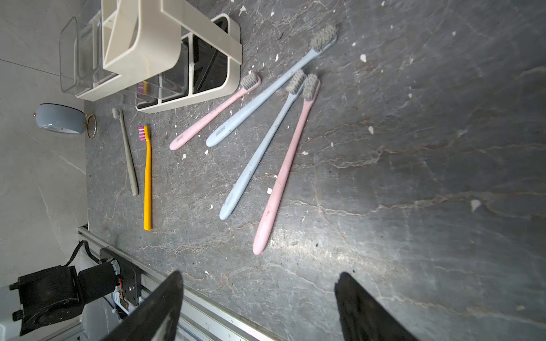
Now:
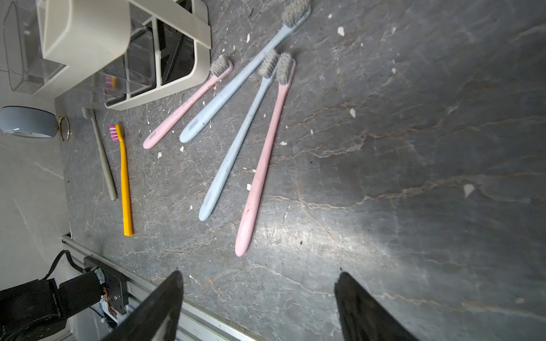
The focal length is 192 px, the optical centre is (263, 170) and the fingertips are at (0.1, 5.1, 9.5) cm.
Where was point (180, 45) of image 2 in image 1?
[213, 59]
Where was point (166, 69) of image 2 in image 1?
[198, 80]
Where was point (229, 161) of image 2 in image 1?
[252, 166]
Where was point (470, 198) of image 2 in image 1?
[477, 212]
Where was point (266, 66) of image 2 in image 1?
[294, 83]
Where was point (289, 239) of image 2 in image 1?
[305, 241]
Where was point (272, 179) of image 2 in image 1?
[292, 185]
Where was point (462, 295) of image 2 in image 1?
[467, 300]
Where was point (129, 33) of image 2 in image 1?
[179, 50]
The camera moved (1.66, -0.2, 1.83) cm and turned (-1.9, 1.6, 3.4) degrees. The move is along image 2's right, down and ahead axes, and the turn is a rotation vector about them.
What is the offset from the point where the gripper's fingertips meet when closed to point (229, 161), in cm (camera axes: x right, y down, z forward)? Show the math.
Same point in image 1: (252, 166)
Lens distortion: small
Without the rotation = (252, 166) rotated by (1.9, -1.6, -3.4) degrees = (246, 160)
Shift in x = 246 - 229 = 17 px
Pixels from centre = 246 - 263 = -17 px
Depth = (focal length * move right - pixels from centre * move ahead) / shift = (192 * 1.66 - (-17) * 1.83) / 17 = (318.72 - (-31.11)) / 17 = 349.83 / 17 = 20.6 cm
Right of the camera = (x - centre x) * depth / focal length = (229 - 263) * 20.6 / 192 = -3.6 cm
Down from the camera = (y - centre y) * depth / focal length = (161 - 170) * 20.6 / 192 = -1.0 cm
From the fingertips = (right, down, depth) - fingertips = (-3.6, -1.0, 20.6) - (0.1, 5.1, 9.5) = (-3.7, -6.1, 11.1) cm
Between the fingers? no
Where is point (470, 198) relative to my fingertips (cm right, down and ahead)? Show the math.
Same point in image 1: (477, 212)
Lens distortion: small
Without the rotation = (477, 212) rotated by (1.9, -1.6, -3.4) degrees = (466, 192)
Shift in y = 192 - 198 = -6 px, too small to triangulate
Estimated depth ~ 11.3 cm
Right of the camera ~ 12.3 cm
Down from the camera ~ 1.5 cm
From the fingertips = (right, down, depth) - fingertips = (12.3, 1.5, 11.3) - (0.1, 5.1, 9.5) = (12.2, -3.6, 1.8) cm
Between the fingers? no
